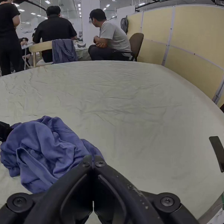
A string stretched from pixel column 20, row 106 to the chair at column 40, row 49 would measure 34 in.
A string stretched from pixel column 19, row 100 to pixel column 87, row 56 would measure 64 in.
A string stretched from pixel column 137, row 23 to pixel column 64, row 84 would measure 98 in.
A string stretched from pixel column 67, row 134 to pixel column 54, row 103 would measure 10 in.
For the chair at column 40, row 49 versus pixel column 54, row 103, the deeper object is the chair at column 40, row 49.
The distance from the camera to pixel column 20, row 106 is 14 in.
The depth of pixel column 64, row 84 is 21 in.
